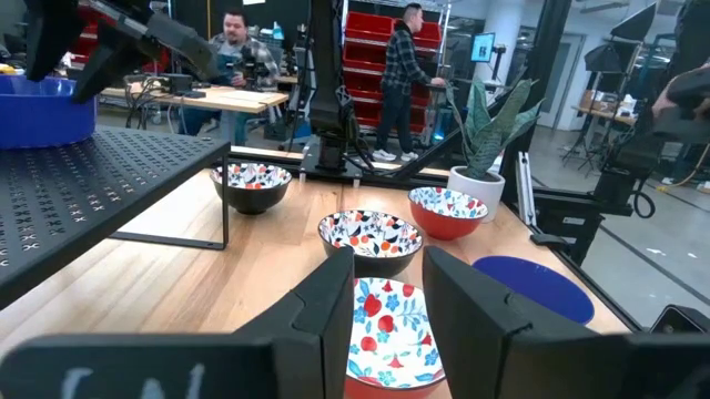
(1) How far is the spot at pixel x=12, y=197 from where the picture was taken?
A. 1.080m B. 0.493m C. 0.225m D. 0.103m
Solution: C. 0.225m
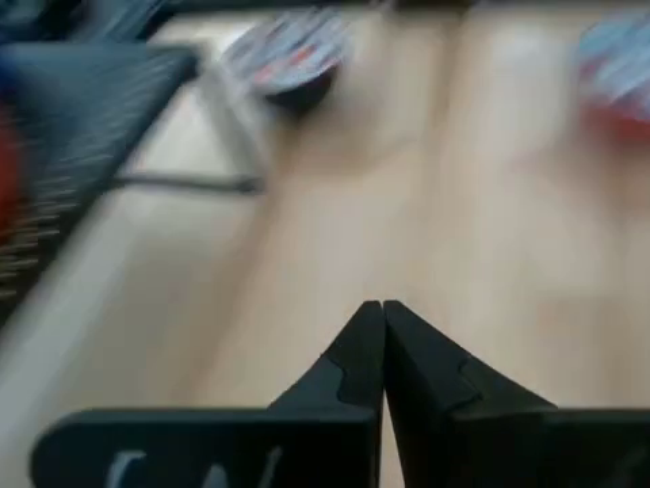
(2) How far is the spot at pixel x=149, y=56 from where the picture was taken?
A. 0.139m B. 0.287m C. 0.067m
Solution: B. 0.287m
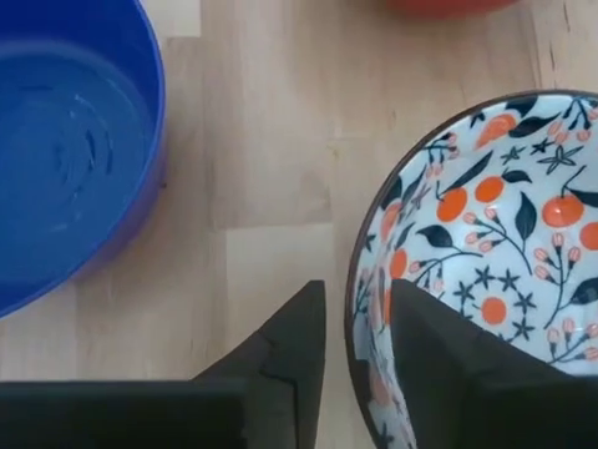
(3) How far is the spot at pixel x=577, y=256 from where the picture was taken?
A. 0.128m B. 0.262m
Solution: A. 0.128m
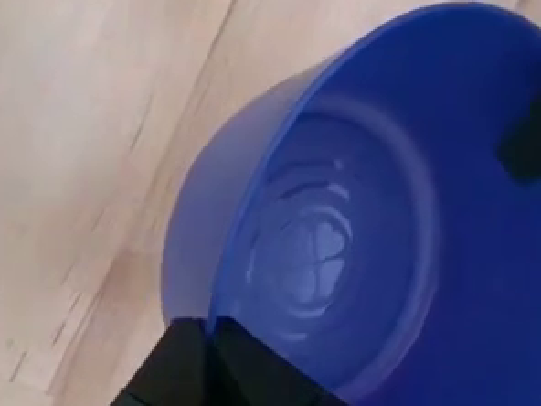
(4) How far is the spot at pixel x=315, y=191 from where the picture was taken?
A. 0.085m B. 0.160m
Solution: B. 0.160m
